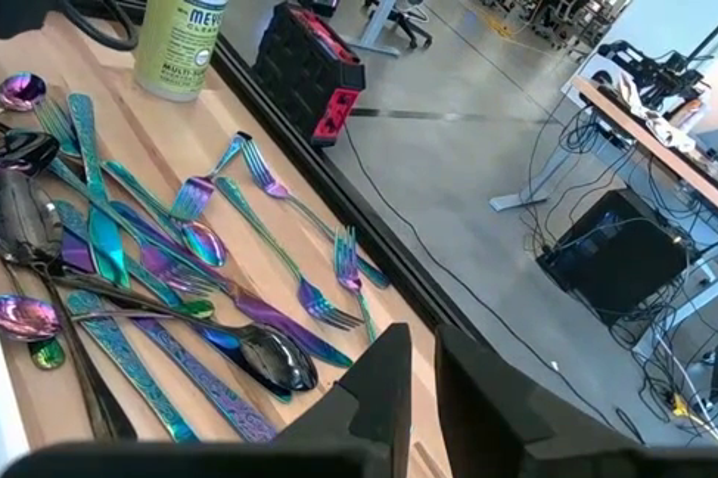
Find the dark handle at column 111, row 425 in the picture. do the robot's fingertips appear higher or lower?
In the picture, the robot's fingertips appear higher than the dark handle at column 111, row 425.
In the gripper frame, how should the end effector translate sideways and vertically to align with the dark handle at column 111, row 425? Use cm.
Move 16.2 cm to the left and 12.5 cm down.
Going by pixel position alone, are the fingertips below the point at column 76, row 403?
No.
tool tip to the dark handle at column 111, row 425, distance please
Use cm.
23.9 cm in a straight line.
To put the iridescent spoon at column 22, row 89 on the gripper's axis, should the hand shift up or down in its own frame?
The gripper should go up.
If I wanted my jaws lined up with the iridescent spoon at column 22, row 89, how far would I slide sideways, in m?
About 0.305 m to the left.
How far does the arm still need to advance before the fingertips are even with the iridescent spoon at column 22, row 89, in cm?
Something like 32.0 cm.
